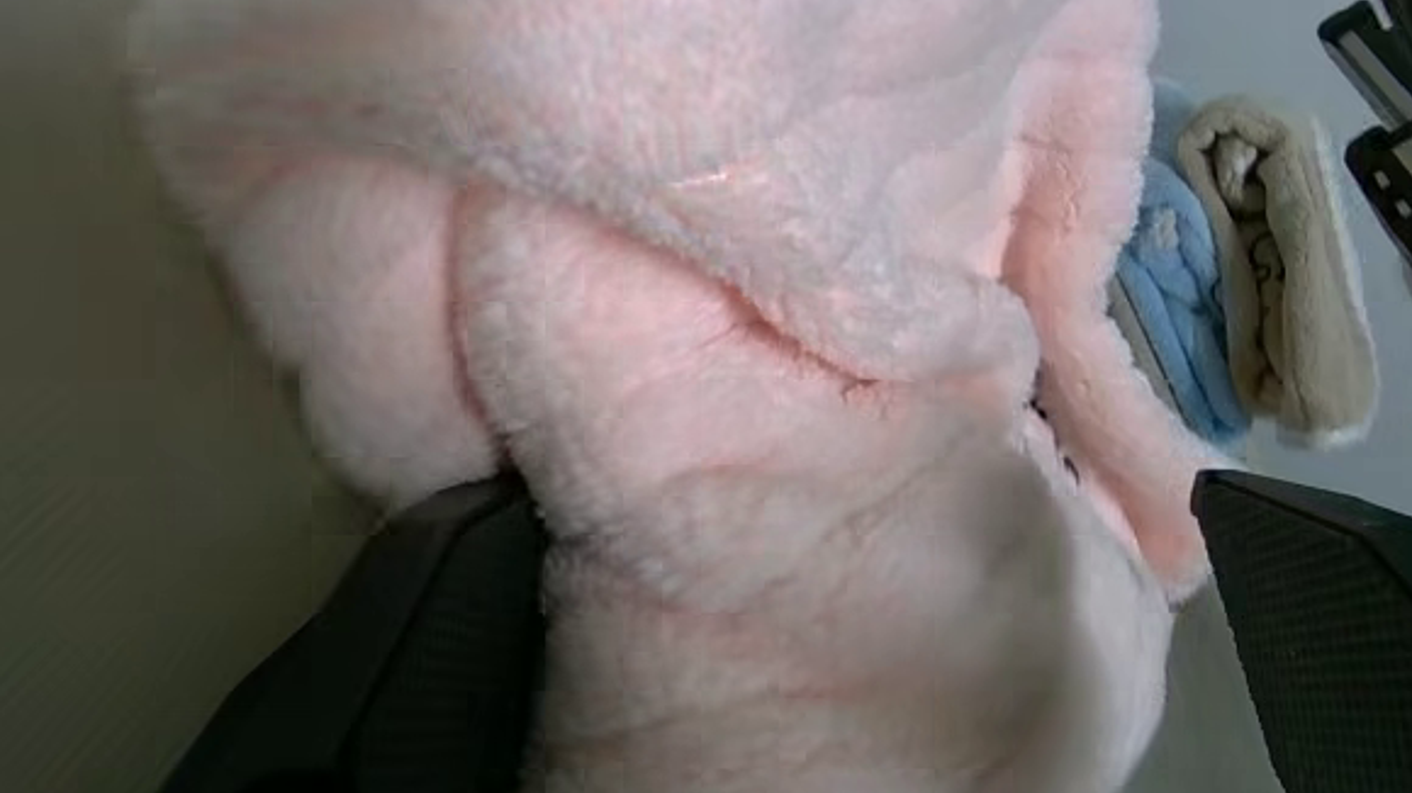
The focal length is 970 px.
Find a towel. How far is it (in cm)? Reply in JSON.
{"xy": [1257, 164], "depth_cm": 40.4}
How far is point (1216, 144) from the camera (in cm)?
41.0
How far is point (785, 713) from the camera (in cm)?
8.4
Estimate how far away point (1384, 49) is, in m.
0.17
